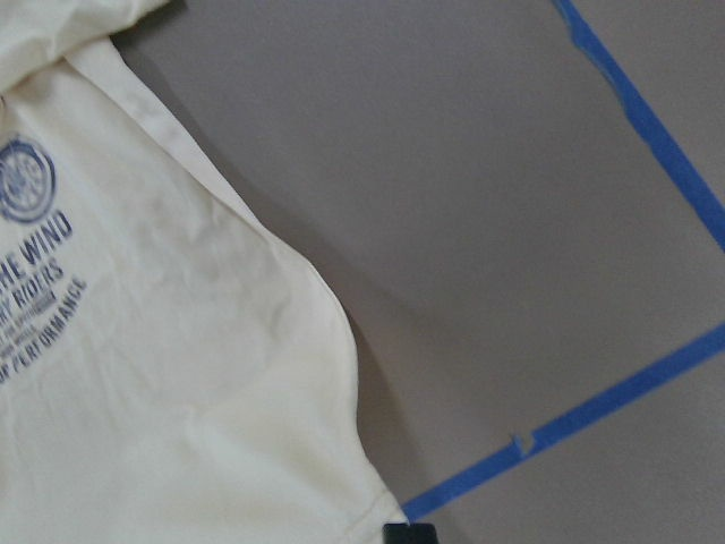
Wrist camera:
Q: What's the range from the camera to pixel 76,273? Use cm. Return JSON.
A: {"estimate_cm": 30.0}
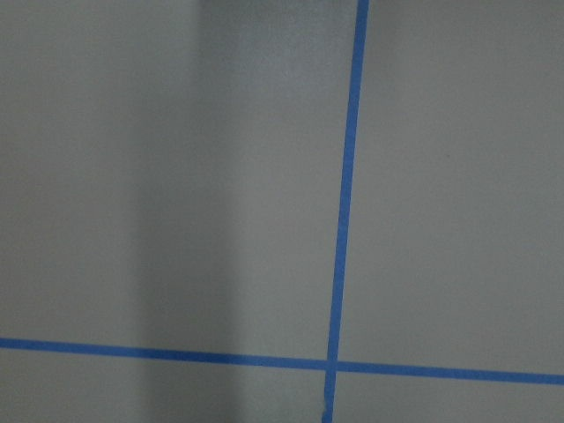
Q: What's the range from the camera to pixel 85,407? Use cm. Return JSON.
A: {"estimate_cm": 38.3}
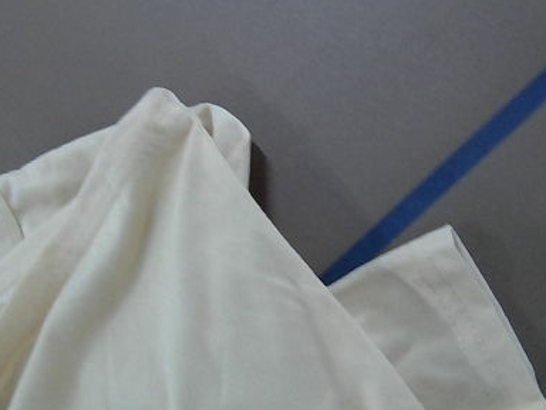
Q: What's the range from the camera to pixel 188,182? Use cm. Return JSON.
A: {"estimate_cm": 28.2}
